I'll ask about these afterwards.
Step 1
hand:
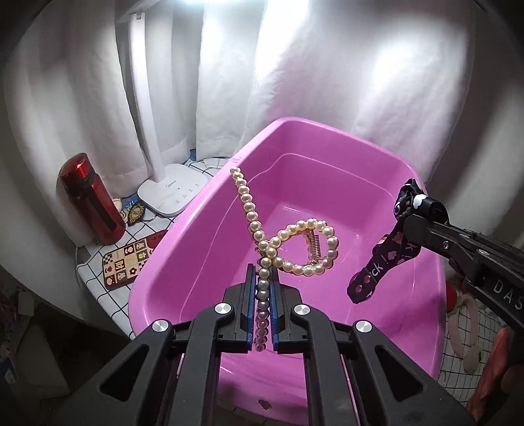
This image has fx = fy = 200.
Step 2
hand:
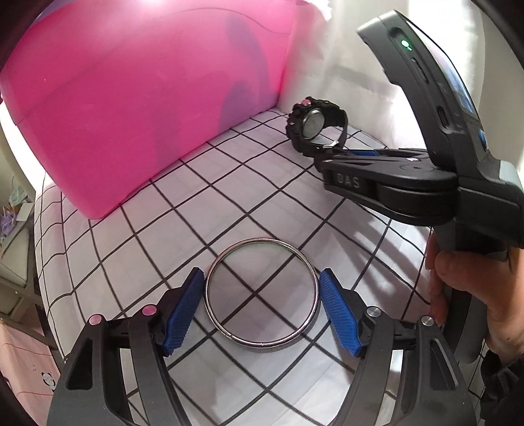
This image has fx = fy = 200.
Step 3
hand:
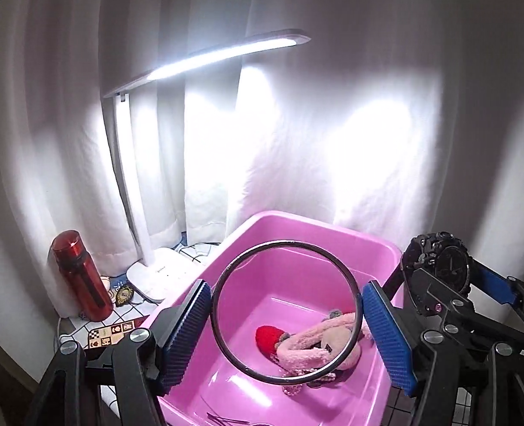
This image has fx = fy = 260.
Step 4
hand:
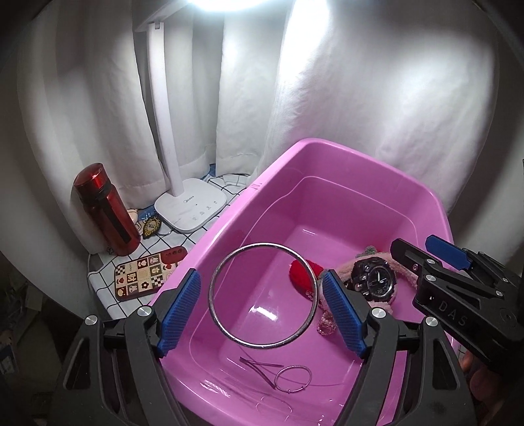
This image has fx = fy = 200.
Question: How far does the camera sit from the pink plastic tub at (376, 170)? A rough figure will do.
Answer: 0.27 metres

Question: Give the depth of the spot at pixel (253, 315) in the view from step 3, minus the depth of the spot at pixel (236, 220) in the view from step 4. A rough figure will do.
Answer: 0.30 metres

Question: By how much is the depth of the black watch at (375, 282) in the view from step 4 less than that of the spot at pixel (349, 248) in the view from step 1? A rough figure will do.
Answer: 0.17 metres

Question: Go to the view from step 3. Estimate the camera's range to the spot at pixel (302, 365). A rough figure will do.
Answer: 0.29 metres

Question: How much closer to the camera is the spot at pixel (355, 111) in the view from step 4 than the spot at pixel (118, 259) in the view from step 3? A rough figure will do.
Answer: 0.25 metres

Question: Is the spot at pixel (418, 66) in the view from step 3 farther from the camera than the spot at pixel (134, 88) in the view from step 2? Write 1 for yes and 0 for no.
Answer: 1

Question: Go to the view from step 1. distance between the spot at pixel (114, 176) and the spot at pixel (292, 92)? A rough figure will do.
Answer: 0.40 metres

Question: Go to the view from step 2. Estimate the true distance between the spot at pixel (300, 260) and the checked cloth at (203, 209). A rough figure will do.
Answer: 0.08 metres

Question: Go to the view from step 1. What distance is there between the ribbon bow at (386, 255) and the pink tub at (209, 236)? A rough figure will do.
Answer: 0.16 metres

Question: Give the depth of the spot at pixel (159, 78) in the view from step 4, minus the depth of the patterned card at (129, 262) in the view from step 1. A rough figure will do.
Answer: -0.06 metres

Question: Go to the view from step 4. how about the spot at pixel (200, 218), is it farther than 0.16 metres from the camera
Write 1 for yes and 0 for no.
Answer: 1

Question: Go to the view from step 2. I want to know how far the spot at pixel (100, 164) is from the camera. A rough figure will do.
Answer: 0.11 metres

